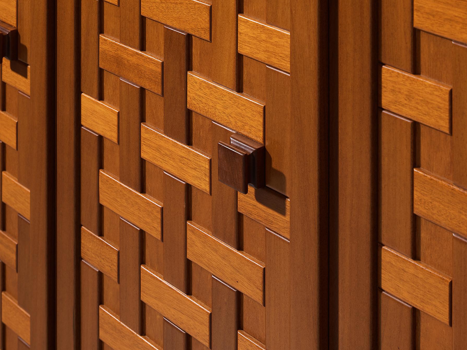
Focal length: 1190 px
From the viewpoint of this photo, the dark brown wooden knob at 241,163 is 73.3 cm away.
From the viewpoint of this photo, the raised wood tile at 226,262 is 77.5 cm away.
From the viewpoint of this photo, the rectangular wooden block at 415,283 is 66.9 cm away.
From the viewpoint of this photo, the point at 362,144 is 67.7 cm away.
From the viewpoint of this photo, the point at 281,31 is 71.0 cm away.
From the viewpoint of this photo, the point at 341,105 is 68.5 cm away.
